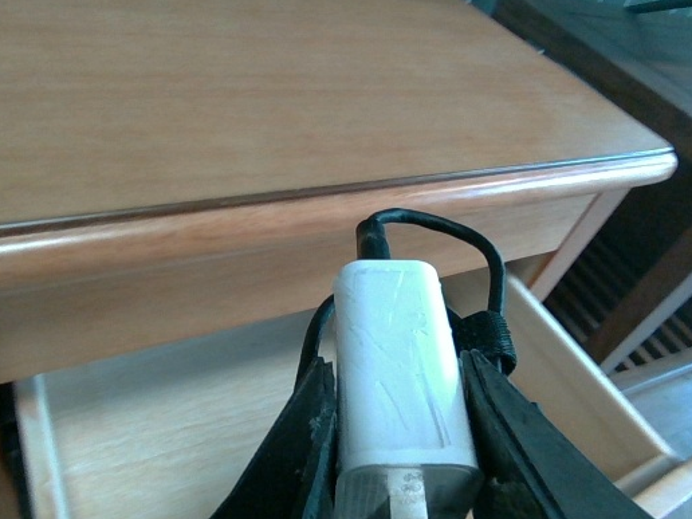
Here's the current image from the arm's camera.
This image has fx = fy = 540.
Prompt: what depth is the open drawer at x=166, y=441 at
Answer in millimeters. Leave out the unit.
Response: 340

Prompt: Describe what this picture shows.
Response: A black gripper holds a white charger with a black cable over an open drawer in a piece of brown wooden furniture.

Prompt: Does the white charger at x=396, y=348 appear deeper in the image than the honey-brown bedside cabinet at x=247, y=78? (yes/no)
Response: no

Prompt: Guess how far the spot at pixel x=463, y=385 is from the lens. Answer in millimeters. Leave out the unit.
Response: 91

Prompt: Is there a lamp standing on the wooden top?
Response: No, no lamp can be seen on the wooden top.

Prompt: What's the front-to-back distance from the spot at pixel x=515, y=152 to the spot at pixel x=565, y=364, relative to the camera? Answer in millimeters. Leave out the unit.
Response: 84

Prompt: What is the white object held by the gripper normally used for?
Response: Charging electronic devices

